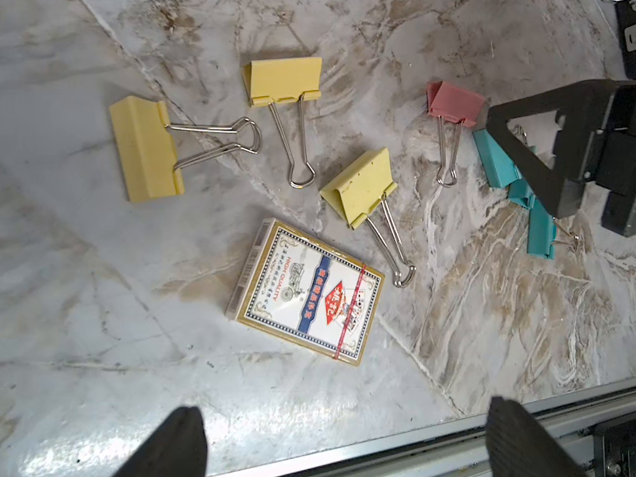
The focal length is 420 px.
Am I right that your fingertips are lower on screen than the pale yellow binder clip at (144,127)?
Yes.

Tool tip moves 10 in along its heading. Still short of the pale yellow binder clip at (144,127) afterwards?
No

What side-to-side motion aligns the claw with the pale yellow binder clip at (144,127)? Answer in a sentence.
It comes to 4.2 in left.

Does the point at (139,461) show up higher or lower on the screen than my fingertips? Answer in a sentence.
The point at (139,461) is lower in the image.

